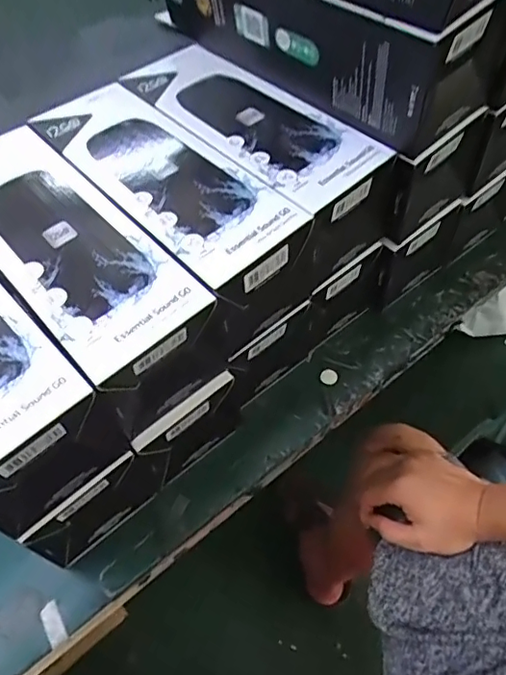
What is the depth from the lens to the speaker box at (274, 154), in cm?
38.8
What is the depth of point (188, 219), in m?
0.327
